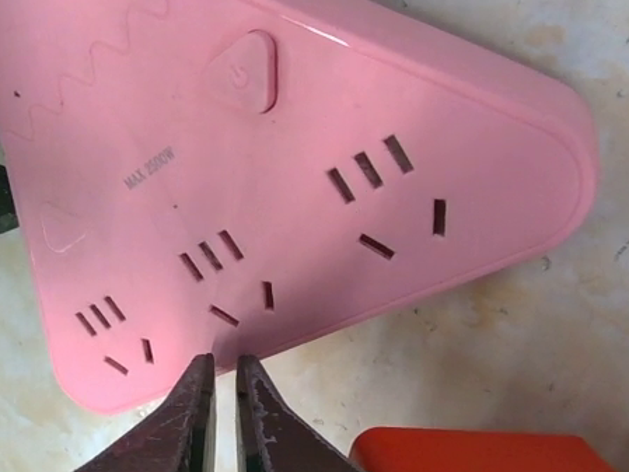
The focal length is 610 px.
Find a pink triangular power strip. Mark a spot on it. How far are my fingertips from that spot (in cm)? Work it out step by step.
Where the fingertips would meet: pixel (227, 368), depth ≈ 14.9 cm
Pink triangular power strip: pixel (290, 161), depth ≈ 11.9 cm
Forward = object depth - fingertip depth = 11.9 - 14.9 = -3.0 cm
Right of the fingertips ≈ 1.3 cm
Down from the fingertips ≈ -4.5 cm
Total distance = √(forward² + right² + down²) = √((-3.0)² + 1.3² + (-4.5)²) = 5.6 cm
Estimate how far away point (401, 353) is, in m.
0.160
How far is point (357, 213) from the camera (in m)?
0.119
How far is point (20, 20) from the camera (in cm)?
12.9
